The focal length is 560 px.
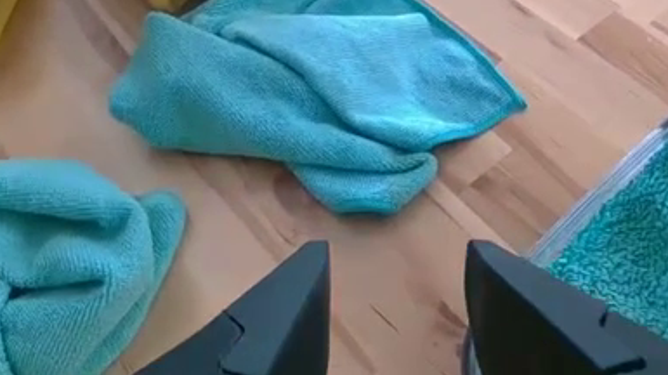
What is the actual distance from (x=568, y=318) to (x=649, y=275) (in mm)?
113

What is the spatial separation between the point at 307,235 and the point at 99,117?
0.524ft

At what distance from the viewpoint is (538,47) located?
0.343m

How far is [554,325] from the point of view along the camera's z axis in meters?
0.071

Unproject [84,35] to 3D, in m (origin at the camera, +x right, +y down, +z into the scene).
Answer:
(-0.173, -0.106, 0.393)

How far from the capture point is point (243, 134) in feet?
0.995

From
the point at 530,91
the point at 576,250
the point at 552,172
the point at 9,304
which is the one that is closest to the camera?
the point at 576,250

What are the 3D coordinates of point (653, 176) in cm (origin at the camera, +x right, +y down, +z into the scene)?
(10.3, -0.4, 17.7)

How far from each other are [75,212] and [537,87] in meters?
0.259

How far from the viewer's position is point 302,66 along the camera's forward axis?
0.308 m

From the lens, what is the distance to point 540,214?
28.8 centimetres

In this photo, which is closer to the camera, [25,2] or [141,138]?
[141,138]

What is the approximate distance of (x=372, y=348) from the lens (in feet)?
0.867

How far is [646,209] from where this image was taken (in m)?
0.173

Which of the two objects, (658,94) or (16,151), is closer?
(658,94)

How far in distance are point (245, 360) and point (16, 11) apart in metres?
0.442

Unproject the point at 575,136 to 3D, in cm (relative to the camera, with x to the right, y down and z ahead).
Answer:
(13.4, -2.9, 30.9)

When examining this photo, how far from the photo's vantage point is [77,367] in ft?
0.831

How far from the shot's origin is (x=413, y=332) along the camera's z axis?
0.265 metres

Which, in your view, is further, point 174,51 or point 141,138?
point 141,138

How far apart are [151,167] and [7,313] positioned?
108mm

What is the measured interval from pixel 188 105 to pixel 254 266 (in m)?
0.093

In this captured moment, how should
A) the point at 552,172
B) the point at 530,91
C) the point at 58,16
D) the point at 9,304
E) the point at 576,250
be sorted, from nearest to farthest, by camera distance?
1. the point at 576,250
2. the point at 9,304
3. the point at 552,172
4. the point at 530,91
5. the point at 58,16
